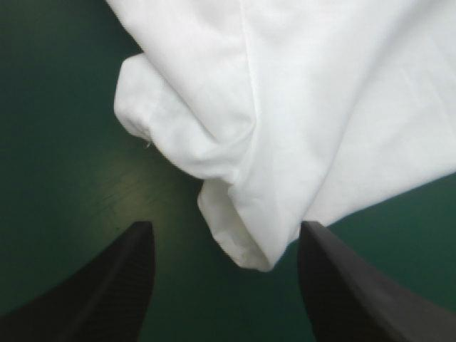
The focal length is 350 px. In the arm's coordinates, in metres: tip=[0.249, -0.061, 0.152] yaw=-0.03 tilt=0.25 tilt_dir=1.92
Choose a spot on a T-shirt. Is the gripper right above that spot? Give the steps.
T-shirt: at (242, 243)
Where the gripper would land: (236, 215)
Offset right in the picture: about 0.002 m
Offset up in the picture: about -0.021 m
Picture right, in the arm's axes = (cos(yaw), sin(yaw)) = (cos(-0.03), sin(-0.03)) = (1.000, -0.030)
Picture up, in the arm's axes = (-sin(yaw), cos(yaw)) = (0.030, 1.000)
Move = offset right * picture right + offset up * picture up = 0.002 * (1.000, -0.030) + (-0.021) * (0.030, 1.000) = (0.001, -0.021) m
Goal = tip + move = (0.249, -0.061) + (0.001, -0.021) = (0.250, -0.082) m
Distance to move = sqrt(0.001^2 + (-0.021)^2) = 0.021 m
Lined up (within 0.02 m)? 0.021 >= 0.02, so no
